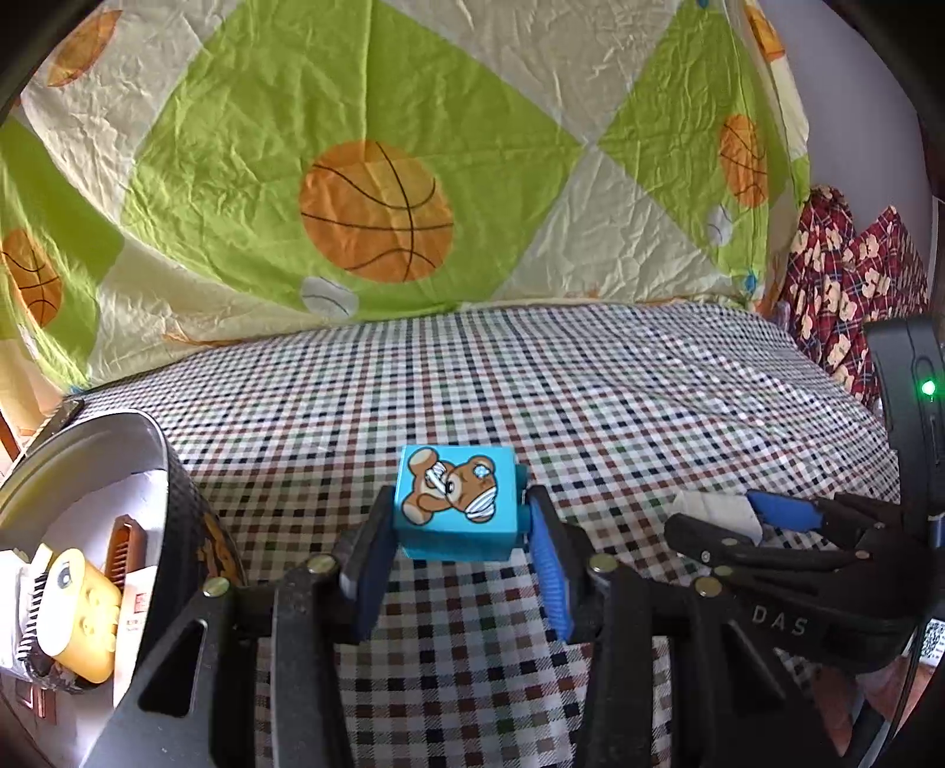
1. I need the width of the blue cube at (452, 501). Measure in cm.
Roughly 3.9 centimetres.
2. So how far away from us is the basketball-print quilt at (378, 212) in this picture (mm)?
317 millimetres.
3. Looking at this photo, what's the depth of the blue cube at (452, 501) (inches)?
Around 4.2 inches.
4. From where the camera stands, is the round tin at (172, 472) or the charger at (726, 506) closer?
The nearer one is the round tin.
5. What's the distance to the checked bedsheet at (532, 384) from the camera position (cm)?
Depth: 29.4 centimetres.
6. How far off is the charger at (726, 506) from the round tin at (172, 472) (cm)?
27.4 centimetres
